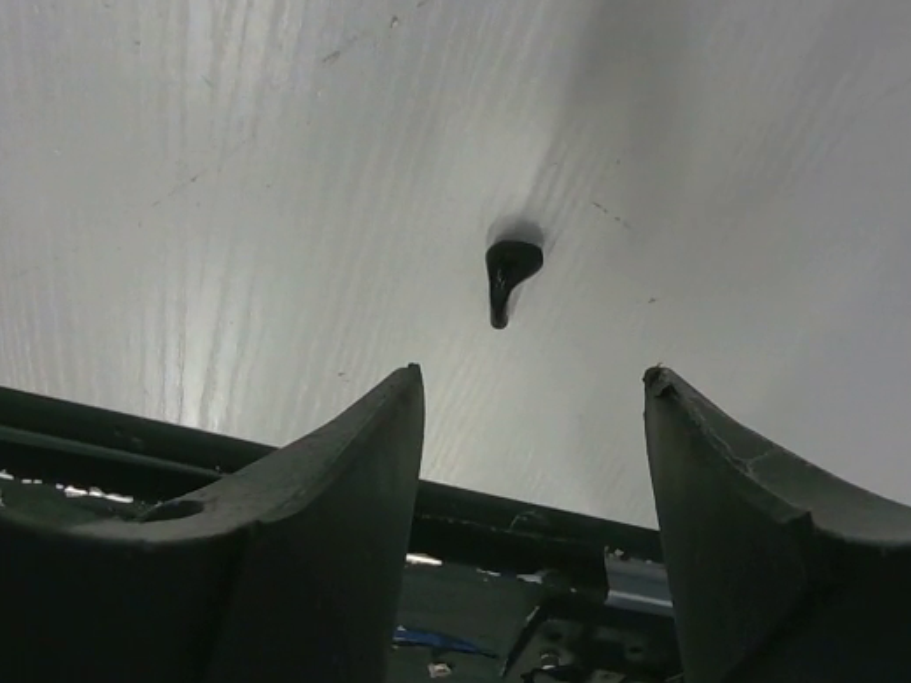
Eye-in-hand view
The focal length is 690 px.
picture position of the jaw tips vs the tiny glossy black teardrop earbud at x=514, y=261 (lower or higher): lower
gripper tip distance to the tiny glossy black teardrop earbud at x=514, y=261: 2.1 in
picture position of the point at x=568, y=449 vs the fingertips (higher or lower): lower
